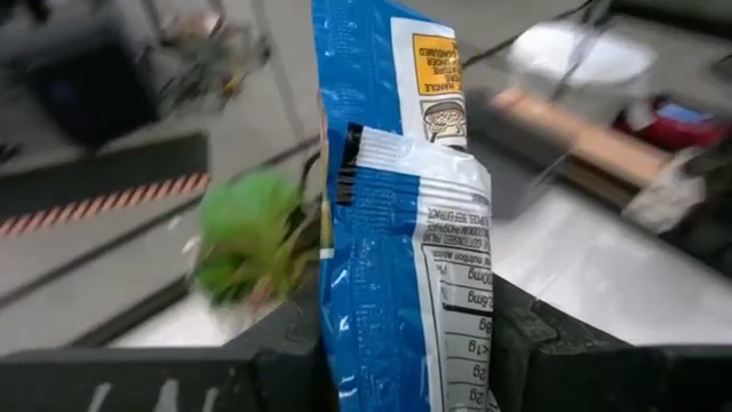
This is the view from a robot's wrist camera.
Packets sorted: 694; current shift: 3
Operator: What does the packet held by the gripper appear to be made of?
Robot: The packet appears to be made of thin, flexible plastic film.
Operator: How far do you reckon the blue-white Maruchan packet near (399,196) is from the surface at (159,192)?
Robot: ~2083 millimetres
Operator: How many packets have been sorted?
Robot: 694 packets
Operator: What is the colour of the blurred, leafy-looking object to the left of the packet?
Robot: Bright green
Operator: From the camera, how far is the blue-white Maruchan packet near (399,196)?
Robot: ~70 millimetres
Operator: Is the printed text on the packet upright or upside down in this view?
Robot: Upside down
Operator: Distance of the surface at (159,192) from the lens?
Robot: ~1859 millimetres
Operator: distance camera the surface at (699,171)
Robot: ~448 millimetres
